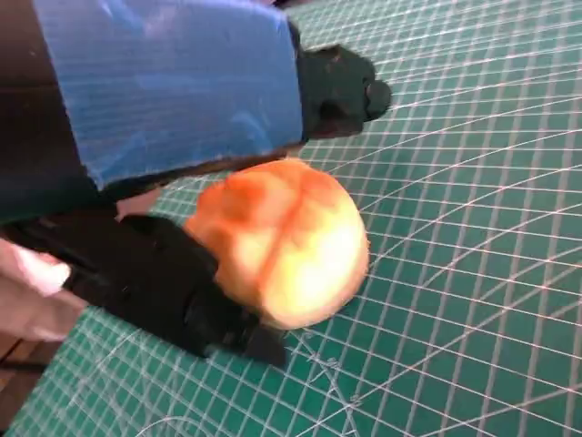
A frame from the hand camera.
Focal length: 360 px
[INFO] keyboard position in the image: not in the image
[INFO] the surface at <546, 230> observed depth: 12.5 cm
[INFO] round bread roll in frame: yes
